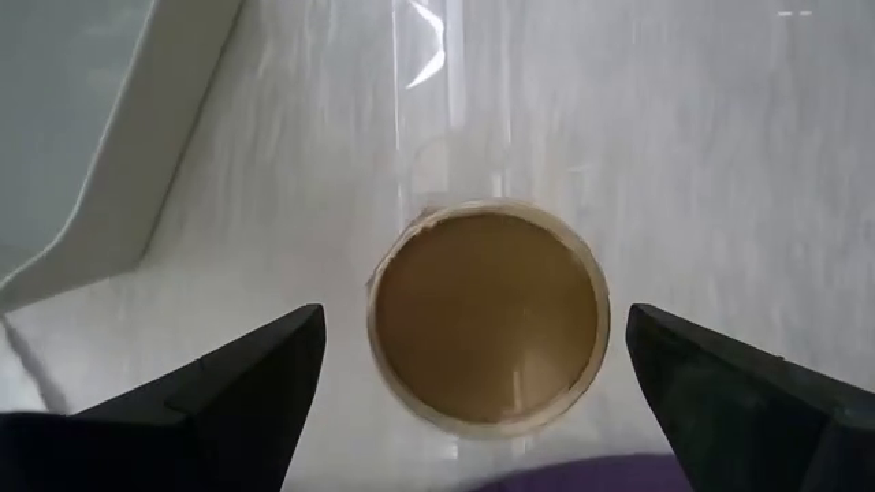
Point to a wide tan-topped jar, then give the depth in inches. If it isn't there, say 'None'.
(487, 317), 4.2 inches

